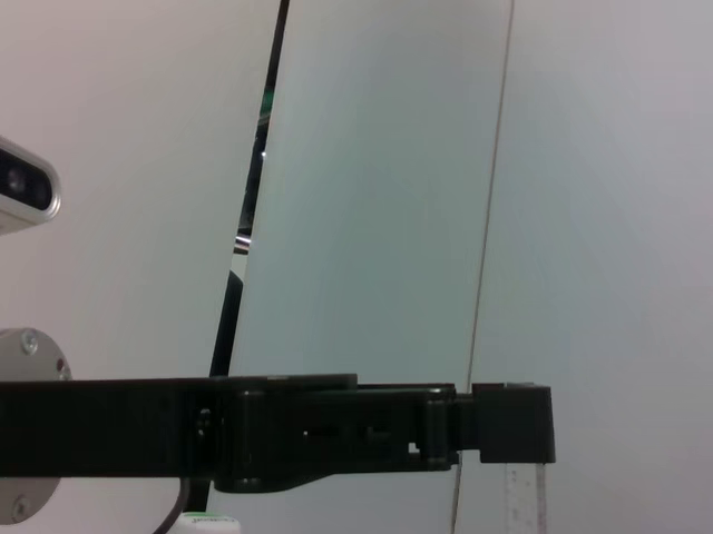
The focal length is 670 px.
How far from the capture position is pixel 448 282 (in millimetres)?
581

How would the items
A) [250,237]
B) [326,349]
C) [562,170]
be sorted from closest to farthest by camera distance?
1. [562,170]
2. [326,349]
3. [250,237]

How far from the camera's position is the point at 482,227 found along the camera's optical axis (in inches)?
22.26

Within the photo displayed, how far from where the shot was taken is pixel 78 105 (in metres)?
0.72

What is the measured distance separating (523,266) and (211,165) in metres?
0.44

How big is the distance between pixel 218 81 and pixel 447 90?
0.32 m

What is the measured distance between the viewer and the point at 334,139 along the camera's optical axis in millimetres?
747

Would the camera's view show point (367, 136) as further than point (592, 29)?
Yes

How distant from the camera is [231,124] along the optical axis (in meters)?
0.83

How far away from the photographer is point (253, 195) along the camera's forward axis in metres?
0.85

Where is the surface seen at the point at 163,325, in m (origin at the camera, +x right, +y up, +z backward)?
(-0.234, -0.067, -0.790)

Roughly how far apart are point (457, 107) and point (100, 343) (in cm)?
45.6

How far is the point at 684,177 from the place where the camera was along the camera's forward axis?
0.45 m

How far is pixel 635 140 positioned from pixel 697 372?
0.17 metres

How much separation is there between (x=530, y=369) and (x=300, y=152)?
410mm

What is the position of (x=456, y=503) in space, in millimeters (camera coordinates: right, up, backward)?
(71, -183, -527)

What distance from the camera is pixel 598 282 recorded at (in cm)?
47.7

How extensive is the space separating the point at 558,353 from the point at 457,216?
0.16 meters

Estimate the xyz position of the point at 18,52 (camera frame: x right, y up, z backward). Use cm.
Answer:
(-34.4, 21.5, -67.7)

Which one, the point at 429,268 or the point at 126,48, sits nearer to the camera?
the point at 429,268

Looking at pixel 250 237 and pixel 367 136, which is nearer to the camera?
pixel 367 136

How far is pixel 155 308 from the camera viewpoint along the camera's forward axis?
30.83 inches

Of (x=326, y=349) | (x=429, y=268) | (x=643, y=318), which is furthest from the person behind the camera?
(x=326, y=349)
